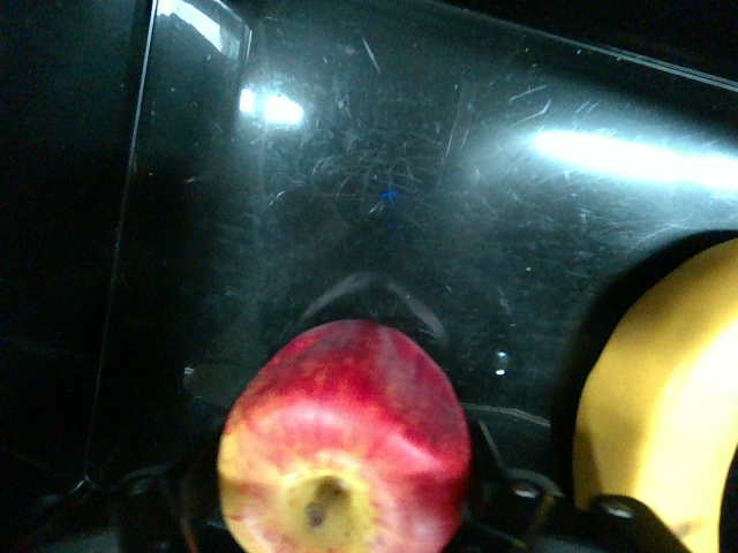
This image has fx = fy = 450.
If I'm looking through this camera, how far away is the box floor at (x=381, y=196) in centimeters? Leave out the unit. 15
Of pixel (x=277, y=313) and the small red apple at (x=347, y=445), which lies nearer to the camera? small red apple at (x=347, y=445)
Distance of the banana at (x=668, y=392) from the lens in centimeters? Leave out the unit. 13
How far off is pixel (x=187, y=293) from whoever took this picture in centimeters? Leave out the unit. 17
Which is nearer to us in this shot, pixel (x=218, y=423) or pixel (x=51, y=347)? pixel (x=218, y=423)
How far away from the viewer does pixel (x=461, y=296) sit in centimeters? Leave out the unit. 16
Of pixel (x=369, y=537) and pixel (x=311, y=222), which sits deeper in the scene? pixel (x=311, y=222)
